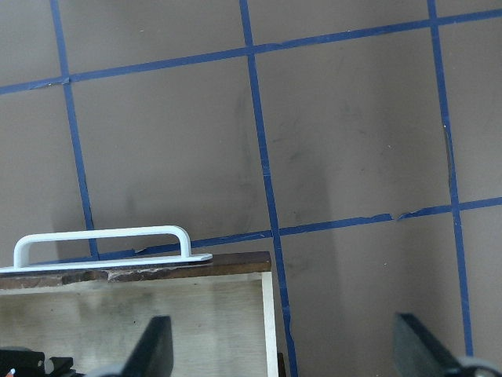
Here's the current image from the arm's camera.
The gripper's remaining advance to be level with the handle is 18.1 cm.
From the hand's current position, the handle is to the left.
